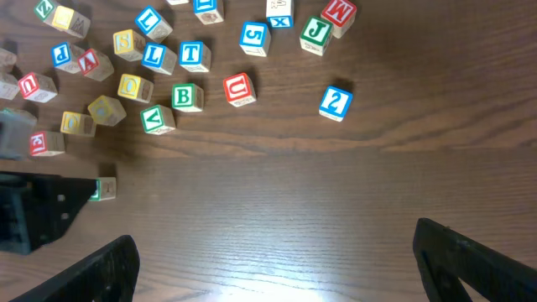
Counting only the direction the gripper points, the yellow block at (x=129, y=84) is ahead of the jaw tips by 11.4 in.
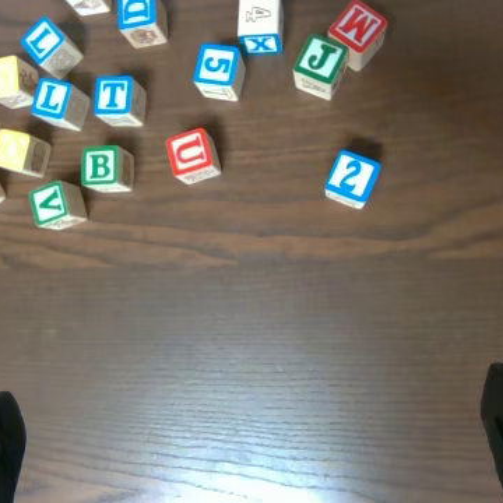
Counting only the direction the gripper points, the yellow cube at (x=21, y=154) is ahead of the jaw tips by 11.3 in.
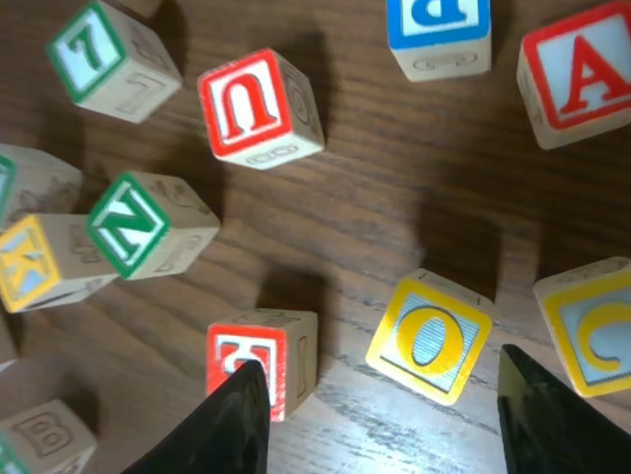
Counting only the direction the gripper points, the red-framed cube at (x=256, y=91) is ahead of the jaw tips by 3.2 in.
